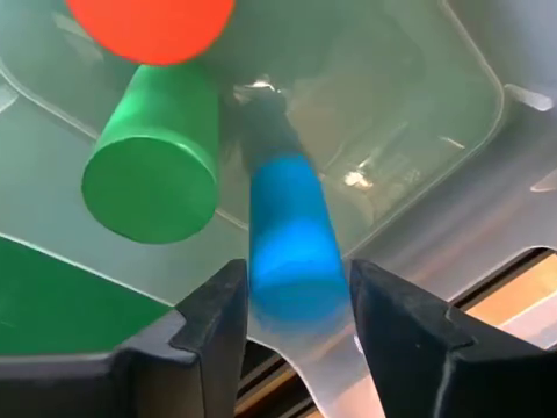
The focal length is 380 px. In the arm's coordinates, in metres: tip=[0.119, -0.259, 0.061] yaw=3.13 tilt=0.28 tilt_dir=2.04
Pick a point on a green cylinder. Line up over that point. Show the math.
Green cylinder: at (156, 157)
Going straight down, the gripper lands at: (306, 275)
Error right in the image: about -0.035 m
Error up in the image: about 0.040 m
Image right, in the arm's axes = (cos(yaw), sin(yaw)) = (cos(3.13), sin(3.13)) = (-1.000, 0.012)
Image up, in the arm's axes = (-sin(yaw), cos(yaw)) = (-0.012, -1.000)
Move = error right * image right + error up * image up = -0.035 * (-1.000, 0.012) + 0.040 * (-0.012, -1.000) = (0.035, -0.040) m
New position = tip + move = (0.119, -0.259) + (0.035, -0.040) = (0.154, -0.299) m
Length of the move = sqrt(0.035^2 + (-0.040)^2) = 0.053 m
Already lined up (within 0.02 m)? 0.053 >= 0.02, so no
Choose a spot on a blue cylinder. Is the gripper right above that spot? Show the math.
Blue cylinder: at (289, 251)
Going straight down, the gripper lands at: (306, 275)
Error right in the image: about -0.004 m
Error up in the image: about 0.009 m
Image right, in the arm's axes = (cos(yaw), sin(yaw)) = (cos(3.13), sin(3.13)) = (-1.000, 0.012)
Image up, in the arm's axes = (-sin(yaw), cos(yaw)) = (-0.012, -1.000)
Move = error right * image right + error up * image up = -0.004 * (-1.000, 0.012) + 0.009 * (-0.012, -1.000) = (0.004, -0.009) m
New position = tip + move = (0.119, -0.259) + (0.004, -0.009) = (0.123, -0.268) m
Length of the move = sqrt(0.004^2 + (-0.009)^2) = 0.010 m
Lined up (within 0.02 m)? 0.010 < 0.02, so yes
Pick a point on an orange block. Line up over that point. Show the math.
Orange block: at (156, 27)
Going straight down, the gripper lands at: (306, 275)
Error right in the image: about -0.031 m
Error up in the image: about 0.066 m
Image right, in the arm's axes = (cos(yaw), sin(yaw)) = (cos(3.13), sin(3.13)) = (-1.000, 0.012)
Image up, in the arm's axes = (-sin(yaw), cos(yaw)) = (-0.012, -1.000)
Move = error right * image right + error up * image up = -0.031 * (-1.000, 0.012) + 0.066 * (-0.012, -1.000) = (0.030, -0.066) m
New position = tip + move = (0.119, -0.259) + (0.030, -0.066) = (0.149, -0.325) m
Length of the move = sqrt(0.030^2 + (-0.066)^2) = 0.072 m
Already lined up (within 0.02 m)? 0.072 >= 0.02, so no
